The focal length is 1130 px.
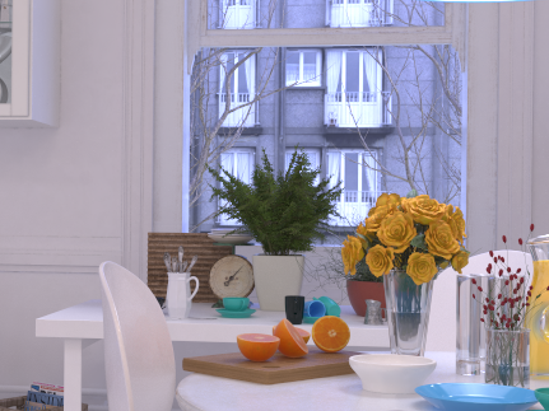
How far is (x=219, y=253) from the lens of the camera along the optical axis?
12.5ft

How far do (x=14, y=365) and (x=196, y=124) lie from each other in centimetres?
355

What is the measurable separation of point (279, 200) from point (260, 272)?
234 mm

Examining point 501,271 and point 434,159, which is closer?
point 501,271

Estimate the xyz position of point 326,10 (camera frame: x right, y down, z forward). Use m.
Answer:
(0.19, -0.73, 4.26)

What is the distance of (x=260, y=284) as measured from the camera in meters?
3.54

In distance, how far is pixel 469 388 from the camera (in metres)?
1.89

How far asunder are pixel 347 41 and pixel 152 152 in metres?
0.83

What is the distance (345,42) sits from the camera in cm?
424

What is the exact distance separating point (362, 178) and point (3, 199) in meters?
3.63

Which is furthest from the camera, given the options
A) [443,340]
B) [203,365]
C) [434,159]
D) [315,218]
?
[434,159]

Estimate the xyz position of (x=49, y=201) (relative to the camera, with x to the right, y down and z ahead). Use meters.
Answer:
(-0.84, -0.01, 4.17)

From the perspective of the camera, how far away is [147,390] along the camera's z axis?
2.03 metres

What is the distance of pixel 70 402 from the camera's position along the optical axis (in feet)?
10.4

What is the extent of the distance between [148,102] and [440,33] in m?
1.10

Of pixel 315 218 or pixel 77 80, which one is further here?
pixel 77 80

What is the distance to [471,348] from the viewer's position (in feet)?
7.07

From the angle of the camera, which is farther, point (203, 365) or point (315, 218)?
point (315, 218)

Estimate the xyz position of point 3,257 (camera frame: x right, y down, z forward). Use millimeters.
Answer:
(-1015, 196, 4154)

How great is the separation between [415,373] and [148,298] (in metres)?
0.50

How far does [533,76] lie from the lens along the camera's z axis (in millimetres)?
4069

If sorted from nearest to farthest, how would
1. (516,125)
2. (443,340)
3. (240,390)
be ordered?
(240,390)
(443,340)
(516,125)

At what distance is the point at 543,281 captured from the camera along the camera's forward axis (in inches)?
84.1
